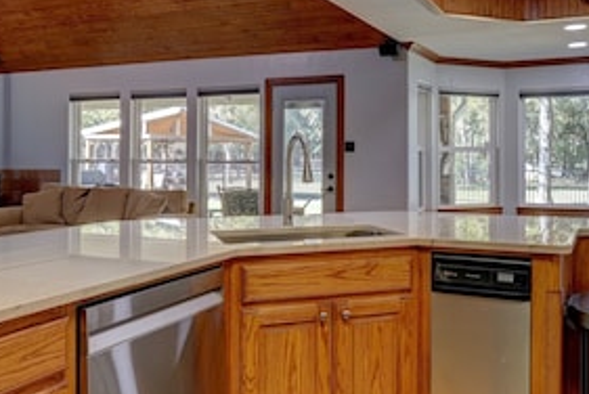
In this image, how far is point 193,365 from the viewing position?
1.89 metres

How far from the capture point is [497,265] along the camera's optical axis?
2163 mm

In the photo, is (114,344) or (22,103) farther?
(22,103)

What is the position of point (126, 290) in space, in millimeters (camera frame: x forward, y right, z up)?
(1645, -420, -234)

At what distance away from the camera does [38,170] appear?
798cm

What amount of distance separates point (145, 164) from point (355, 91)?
112 inches

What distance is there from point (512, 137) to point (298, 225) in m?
4.88

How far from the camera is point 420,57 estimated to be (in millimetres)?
6052

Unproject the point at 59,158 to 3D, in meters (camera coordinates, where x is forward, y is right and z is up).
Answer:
(7.88, -2.85, 0.50)

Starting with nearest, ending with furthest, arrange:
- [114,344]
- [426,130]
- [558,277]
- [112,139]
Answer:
1. [114,344]
2. [558,277]
3. [426,130]
4. [112,139]

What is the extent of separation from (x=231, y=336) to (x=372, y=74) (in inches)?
168

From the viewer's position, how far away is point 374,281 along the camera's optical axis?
88.0 inches

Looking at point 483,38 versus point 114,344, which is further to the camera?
point 483,38

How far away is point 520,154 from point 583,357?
4883mm

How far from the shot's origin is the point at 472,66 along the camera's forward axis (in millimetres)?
6633

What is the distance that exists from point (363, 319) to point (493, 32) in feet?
11.9

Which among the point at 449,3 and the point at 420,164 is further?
the point at 420,164

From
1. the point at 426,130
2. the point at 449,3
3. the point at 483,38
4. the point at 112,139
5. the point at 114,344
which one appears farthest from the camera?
the point at 112,139

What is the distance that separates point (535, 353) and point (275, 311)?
0.93 meters

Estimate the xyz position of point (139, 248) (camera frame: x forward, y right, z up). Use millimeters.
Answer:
(2084, -495, -162)

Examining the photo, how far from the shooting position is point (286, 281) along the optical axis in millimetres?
2129

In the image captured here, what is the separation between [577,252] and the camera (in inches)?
100

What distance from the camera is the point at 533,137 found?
6.79 metres
